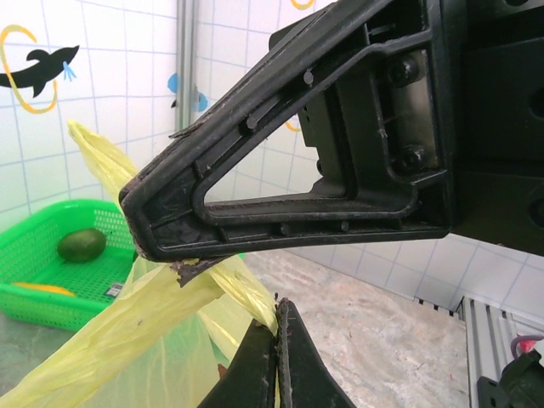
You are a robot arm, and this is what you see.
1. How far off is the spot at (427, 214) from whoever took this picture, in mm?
90 millimeters
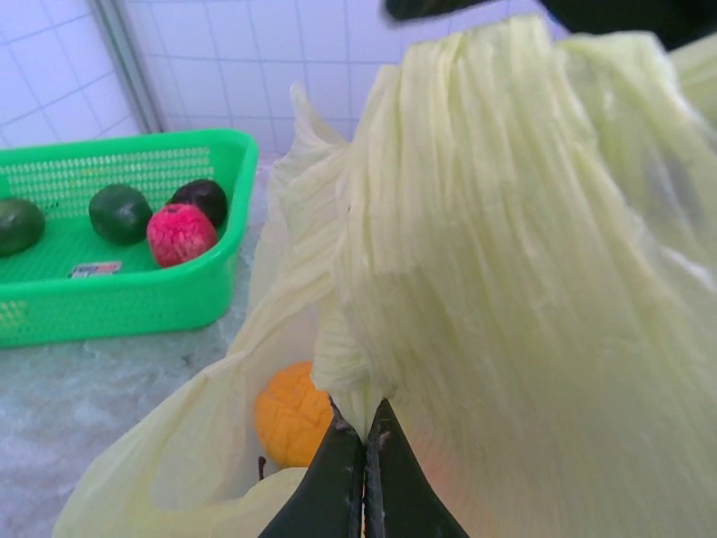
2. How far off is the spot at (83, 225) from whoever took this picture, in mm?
541 millimeters
